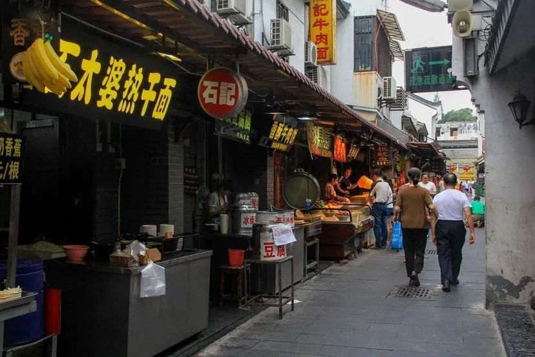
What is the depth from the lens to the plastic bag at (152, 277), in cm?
455.5
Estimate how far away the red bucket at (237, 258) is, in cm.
677.7
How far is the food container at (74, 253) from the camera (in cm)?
472.3
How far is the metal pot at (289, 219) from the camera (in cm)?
749.2
